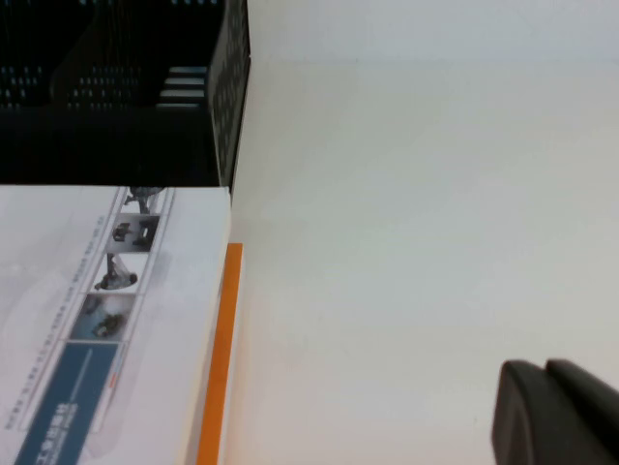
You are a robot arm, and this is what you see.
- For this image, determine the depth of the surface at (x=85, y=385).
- 7.4 inches.
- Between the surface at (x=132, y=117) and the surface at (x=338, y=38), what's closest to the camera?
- The surface at (x=132, y=117).
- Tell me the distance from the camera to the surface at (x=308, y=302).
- 11.7 inches.
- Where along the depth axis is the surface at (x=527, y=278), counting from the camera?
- 12.3 inches.
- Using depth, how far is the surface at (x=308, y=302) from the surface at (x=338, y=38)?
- 12.1 inches.
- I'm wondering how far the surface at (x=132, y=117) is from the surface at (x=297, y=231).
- 4.3 inches.
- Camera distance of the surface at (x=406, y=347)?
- 11.0 inches.
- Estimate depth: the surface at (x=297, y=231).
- 13.2 inches.
